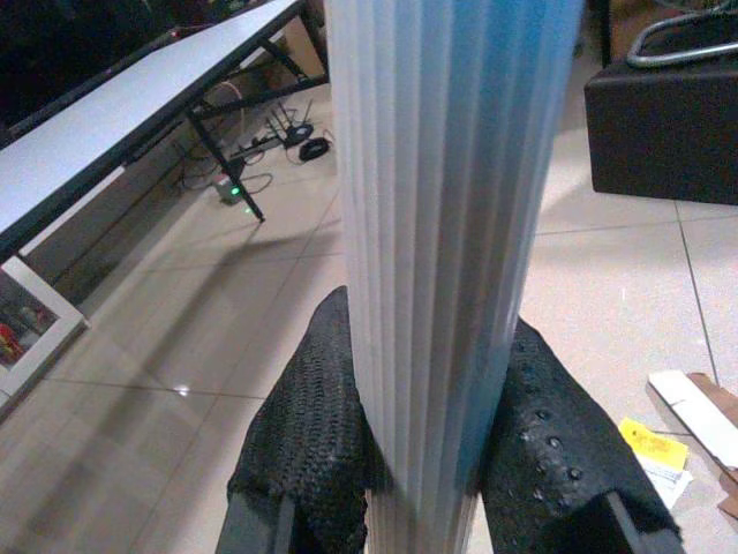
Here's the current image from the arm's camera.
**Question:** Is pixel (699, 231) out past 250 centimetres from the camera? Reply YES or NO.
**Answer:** NO

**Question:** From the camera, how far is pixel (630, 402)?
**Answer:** 83.2 centimetres

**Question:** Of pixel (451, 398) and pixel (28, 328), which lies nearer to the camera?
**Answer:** pixel (451, 398)

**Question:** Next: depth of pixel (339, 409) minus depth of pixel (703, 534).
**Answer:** -60.1 centimetres

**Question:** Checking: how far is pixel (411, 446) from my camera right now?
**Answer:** 6.3 centimetres

